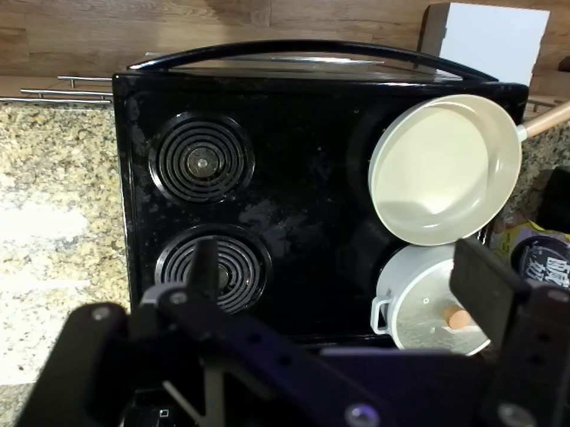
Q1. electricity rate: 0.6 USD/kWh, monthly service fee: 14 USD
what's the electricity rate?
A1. The electricity rate is 0.6 USD/kWh.

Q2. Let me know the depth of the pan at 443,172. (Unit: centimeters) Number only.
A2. 87.3

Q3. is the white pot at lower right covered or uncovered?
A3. It's covered with a lid.

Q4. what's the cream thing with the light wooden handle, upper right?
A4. a frying pan

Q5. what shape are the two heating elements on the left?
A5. They're flat, round spirals.

